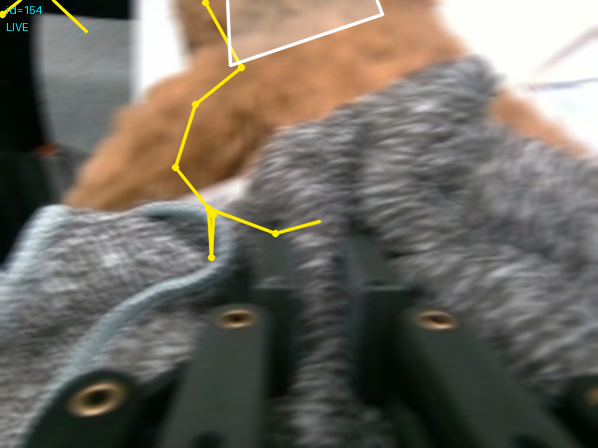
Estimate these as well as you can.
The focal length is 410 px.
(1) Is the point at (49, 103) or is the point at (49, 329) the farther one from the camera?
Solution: The point at (49, 103).
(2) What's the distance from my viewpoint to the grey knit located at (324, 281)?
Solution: 0.09 metres.
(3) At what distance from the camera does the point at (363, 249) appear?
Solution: 0.09 metres.
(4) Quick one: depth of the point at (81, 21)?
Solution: 1.44 metres.
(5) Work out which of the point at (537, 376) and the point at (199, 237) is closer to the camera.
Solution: The point at (537, 376).
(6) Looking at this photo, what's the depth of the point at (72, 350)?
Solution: 0.08 metres.
